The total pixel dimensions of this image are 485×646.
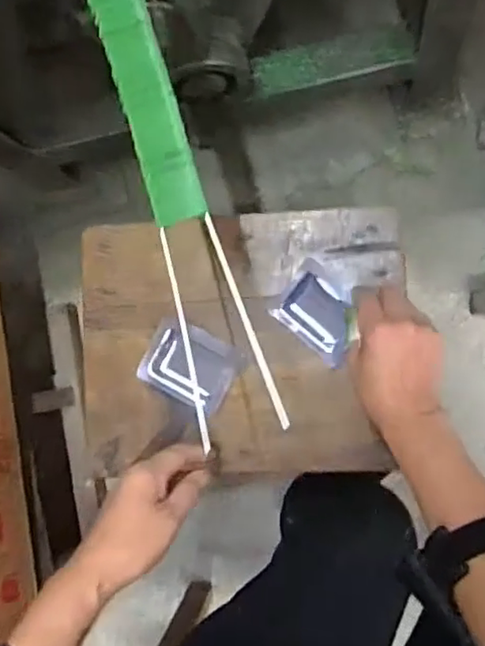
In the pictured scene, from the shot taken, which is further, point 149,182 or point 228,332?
point 228,332

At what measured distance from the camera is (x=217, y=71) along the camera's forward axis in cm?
78.5

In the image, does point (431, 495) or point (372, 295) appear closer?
point (431, 495)

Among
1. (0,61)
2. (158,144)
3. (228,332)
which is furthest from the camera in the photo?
(0,61)

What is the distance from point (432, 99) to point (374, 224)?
51.7 cm

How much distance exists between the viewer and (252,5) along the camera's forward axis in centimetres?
75.2

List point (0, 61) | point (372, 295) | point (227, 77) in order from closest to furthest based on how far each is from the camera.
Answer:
1. point (372, 295)
2. point (227, 77)
3. point (0, 61)

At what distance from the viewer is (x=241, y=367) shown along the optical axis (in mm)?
575

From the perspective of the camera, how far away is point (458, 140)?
1032mm

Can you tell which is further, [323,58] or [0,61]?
[0,61]

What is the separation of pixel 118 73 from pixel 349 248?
28.0 centimetres

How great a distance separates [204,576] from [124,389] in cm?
57.4

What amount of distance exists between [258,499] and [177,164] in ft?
2.61

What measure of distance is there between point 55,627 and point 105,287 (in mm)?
310

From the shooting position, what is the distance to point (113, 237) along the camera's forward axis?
0.61 m

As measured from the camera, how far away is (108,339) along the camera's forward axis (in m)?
0.61

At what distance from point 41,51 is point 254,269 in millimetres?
637

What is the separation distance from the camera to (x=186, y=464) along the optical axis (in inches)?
19.83

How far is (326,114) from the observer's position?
1015 millimetres

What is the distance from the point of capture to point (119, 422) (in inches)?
23.62

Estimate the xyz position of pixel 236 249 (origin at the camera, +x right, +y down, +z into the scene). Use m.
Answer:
(-0.005, -0.071, 0.576)

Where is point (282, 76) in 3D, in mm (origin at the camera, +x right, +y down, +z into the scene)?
(60, -367, 879)

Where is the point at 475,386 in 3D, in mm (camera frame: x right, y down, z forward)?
(398, 107, 1005)
